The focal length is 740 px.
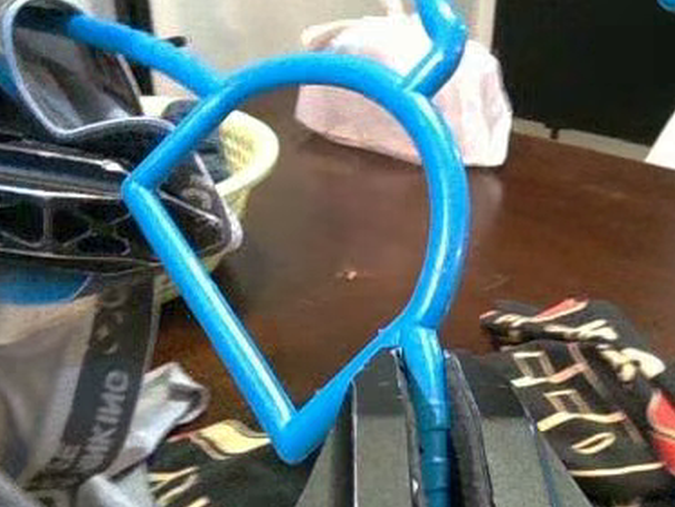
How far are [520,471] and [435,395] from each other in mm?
23

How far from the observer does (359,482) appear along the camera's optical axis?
0.07m

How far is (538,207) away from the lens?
68.6 cm

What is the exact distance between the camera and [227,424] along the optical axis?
1.207 ft

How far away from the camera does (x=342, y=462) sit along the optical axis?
82mm

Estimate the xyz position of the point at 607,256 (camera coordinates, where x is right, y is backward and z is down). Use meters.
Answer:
(0.221, -0.587, 0.001)

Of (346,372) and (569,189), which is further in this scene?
(569,189)

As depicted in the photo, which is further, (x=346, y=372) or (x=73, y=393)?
(x=73, y=393)

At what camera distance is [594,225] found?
0.65 m

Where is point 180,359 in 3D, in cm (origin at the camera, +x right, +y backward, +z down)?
(-9.7, -45.6, 6.5)

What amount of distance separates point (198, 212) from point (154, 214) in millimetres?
39

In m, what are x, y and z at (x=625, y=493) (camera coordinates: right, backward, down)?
(0.128, -0.314, 0.106)

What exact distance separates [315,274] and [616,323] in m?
0.22

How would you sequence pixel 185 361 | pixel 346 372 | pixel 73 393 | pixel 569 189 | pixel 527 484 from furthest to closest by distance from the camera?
pixel 569 189 → pixel 185 361 → pixel 73 393 → pixel 346 372 → pixel 527 484

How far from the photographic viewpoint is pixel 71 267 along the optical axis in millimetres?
153

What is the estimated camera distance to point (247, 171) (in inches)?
19.56

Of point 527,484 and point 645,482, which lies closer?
point 527,484

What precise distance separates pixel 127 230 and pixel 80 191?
12mm

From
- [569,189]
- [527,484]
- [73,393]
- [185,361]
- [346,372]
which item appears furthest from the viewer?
[569,189]

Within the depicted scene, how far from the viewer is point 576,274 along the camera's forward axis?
560 millimetres

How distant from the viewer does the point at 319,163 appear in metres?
0.79
